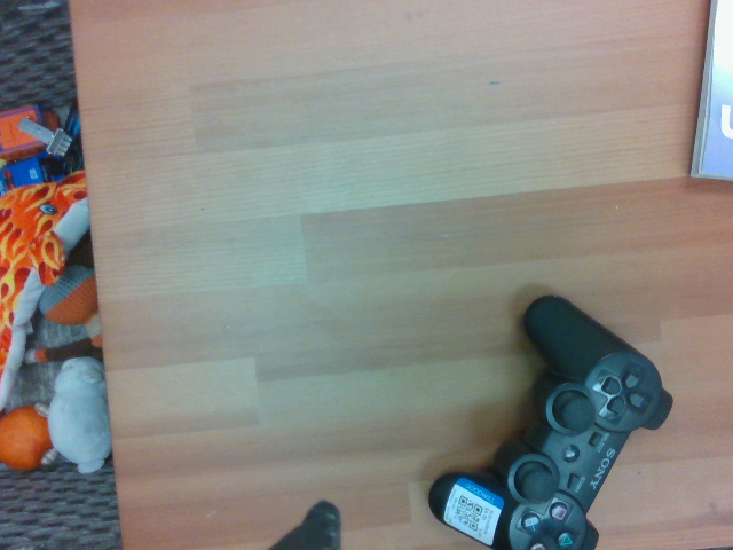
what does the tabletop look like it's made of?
wood, or wood-look laminate

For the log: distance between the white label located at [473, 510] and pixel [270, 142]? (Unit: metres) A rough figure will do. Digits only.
0.27

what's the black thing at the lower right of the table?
a Sony game controller

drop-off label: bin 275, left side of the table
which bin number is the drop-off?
bin 275

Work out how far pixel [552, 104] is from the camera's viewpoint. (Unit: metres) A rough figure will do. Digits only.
0.47

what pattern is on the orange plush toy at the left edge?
It has a flame-like pattern in orange, red and yellow.

